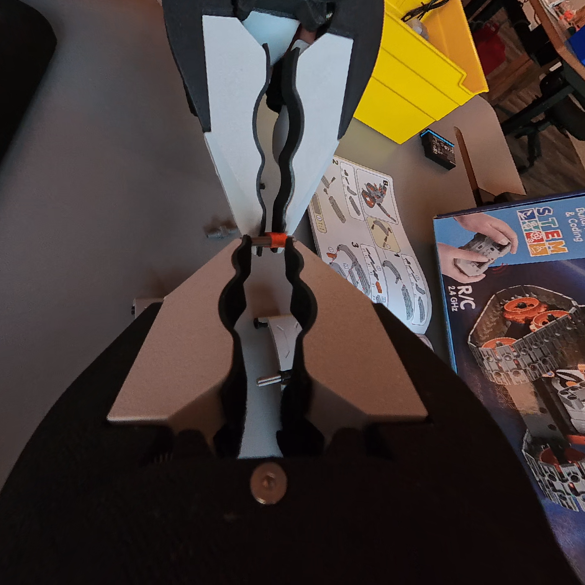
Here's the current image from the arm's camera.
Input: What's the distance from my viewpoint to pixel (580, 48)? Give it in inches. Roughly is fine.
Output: That's 61 inches.
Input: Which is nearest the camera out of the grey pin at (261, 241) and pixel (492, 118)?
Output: Pretty sure it's the grey pin at (261, 241).
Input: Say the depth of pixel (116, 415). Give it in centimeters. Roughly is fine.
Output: It's 6 centimeters away.
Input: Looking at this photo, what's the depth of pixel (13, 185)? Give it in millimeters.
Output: Looks like 159 millimeters.
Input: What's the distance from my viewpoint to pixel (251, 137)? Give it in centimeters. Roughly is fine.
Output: Looks like 13 centimeters.
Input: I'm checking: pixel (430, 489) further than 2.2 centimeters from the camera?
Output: yes
